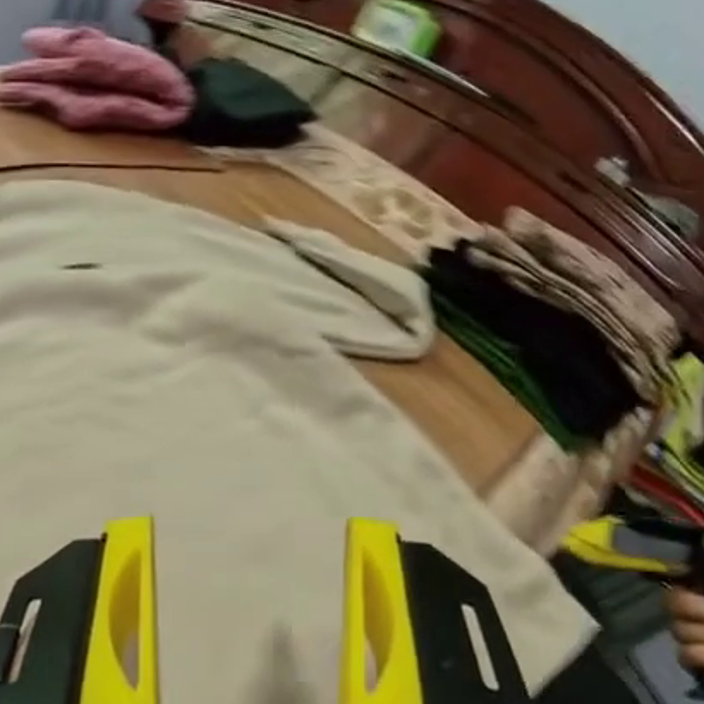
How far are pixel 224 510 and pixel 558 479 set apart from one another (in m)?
0.575

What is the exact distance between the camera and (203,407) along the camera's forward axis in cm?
42.8

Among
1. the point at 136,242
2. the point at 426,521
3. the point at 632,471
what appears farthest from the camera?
the point at 632,471

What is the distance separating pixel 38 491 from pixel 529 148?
55.30 inches

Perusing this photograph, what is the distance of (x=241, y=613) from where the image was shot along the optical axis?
0.938 ft

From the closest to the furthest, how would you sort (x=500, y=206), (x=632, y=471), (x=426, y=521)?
(x=426, y=521) < (x=632, y=471) < (x=500, y=206)

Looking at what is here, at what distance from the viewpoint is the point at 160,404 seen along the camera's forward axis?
40.7 centimetres

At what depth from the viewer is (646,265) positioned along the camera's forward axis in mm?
1180

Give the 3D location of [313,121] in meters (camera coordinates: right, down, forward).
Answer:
(-0.079, -0.652, 1.341)

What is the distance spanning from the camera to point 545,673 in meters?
0.343

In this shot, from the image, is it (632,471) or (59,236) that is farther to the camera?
(632,471)

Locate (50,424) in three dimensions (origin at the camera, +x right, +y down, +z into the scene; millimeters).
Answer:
(-237, 44, 336)

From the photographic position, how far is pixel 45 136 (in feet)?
2.803

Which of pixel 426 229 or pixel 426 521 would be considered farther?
pixel 426 229

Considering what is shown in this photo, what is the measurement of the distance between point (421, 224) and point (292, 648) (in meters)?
1.094

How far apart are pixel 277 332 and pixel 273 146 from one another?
3.176 ft

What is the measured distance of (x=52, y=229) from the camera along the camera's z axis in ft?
1.807

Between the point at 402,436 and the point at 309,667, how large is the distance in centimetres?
26.9

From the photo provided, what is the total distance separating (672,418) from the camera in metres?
0.946

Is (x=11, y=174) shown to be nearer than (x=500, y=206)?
Yes

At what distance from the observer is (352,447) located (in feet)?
1.546

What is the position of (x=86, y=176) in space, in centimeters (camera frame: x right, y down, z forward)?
(-42.3, -33.3, 75.6)

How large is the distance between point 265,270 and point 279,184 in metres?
0.525
